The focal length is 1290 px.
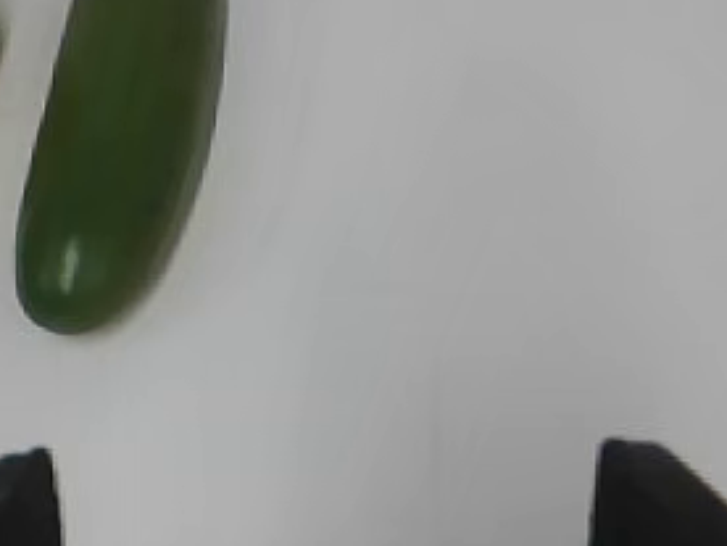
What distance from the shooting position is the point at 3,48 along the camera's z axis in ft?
1.462

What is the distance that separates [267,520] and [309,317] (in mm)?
66

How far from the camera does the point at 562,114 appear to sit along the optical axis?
43.2 centimetres

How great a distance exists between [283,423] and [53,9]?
0.183 m

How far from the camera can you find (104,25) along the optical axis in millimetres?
400

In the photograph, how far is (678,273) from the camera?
15.69 inches

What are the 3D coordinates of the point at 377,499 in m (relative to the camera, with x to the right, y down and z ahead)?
(0.004, 0.063, 0.357)

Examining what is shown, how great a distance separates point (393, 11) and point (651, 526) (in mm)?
373

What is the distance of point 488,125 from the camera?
0.429 metres

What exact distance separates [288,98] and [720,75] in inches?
5.78

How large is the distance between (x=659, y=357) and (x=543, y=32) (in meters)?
0.131

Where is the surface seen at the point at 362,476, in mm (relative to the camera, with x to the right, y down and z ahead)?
(0, 57, 361)

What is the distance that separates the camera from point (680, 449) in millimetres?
366

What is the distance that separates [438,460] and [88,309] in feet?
0.352

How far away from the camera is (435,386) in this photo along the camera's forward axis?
0.376 metres

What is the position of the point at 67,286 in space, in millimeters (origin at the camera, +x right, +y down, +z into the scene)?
(-83, 4, 360)

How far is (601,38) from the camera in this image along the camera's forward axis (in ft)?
1.478

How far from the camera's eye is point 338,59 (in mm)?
445
